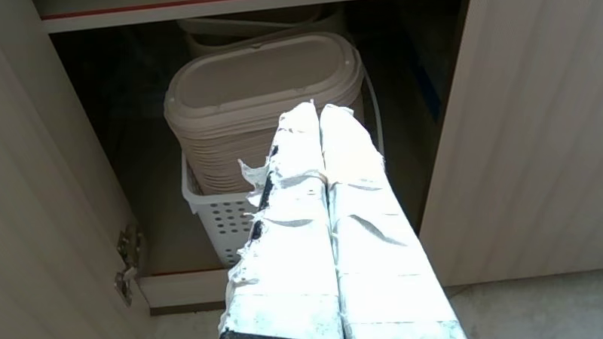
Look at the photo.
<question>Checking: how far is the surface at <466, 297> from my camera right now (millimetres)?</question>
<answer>797 mm</answer>
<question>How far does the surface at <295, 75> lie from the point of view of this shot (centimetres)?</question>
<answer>56.1 cm</answer>
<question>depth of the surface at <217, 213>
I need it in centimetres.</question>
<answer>63.3 cm</answer>
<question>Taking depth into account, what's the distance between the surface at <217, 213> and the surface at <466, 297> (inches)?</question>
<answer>17.0 in</answer>
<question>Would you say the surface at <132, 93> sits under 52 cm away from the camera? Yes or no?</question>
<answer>no</answer>
